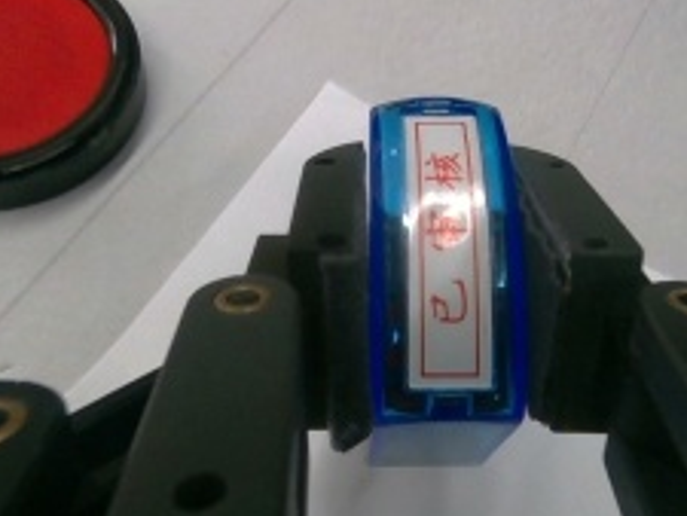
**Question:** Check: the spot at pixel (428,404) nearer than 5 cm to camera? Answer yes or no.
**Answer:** no

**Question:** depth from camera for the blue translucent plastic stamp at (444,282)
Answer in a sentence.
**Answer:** Measured from the camera, the blue translucent plastic stamp at (444,282) is 9.4 cm away.

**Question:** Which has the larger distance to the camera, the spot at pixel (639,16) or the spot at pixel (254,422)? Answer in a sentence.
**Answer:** Comparing the spot at pixel (254,422) and the spot at pixel (639,16), the more distant object is the spot at pixel (639,16).

